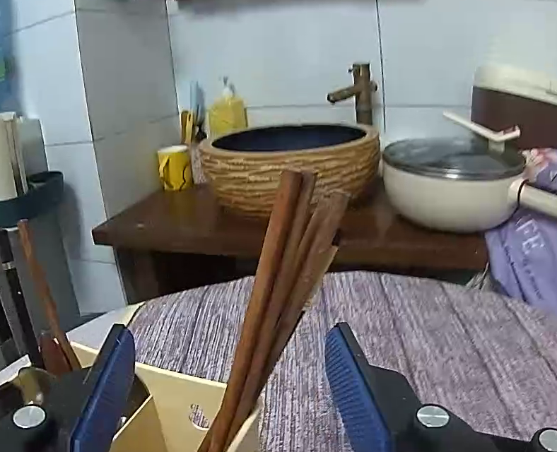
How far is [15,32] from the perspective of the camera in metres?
0.830

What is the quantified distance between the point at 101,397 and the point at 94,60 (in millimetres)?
958

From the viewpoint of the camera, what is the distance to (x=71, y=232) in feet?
3.280

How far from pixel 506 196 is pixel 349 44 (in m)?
0.603

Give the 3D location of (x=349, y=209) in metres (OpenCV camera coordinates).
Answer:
(0.146, -0.034, 0.886)

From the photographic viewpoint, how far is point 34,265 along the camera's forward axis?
23.7cm

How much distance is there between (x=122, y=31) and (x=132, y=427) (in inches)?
38.97

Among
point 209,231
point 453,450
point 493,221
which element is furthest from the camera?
point 209,231

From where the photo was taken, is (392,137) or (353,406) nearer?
(353,406)

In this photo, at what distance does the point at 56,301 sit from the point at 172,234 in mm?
434

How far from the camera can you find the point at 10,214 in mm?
752

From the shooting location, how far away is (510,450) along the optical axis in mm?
72

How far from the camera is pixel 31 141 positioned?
0.888 meters

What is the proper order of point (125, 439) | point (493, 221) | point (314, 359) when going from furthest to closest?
1. point (493, 221)
2. point (314, 359)
3. point (125, 439)

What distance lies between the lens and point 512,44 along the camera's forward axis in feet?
3.067

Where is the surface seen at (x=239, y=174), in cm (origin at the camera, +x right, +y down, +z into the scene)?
(-7.1, -9.5, 79.8)

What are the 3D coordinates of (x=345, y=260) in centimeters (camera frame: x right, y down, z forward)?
(11.6, 6.0, 74.7)

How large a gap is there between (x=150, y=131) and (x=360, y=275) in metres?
0.735

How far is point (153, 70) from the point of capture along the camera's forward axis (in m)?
1.098

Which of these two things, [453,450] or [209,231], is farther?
[209,231]

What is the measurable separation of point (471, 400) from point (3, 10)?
1.192 metres

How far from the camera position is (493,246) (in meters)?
0.692

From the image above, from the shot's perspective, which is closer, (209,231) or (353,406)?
(353,406)
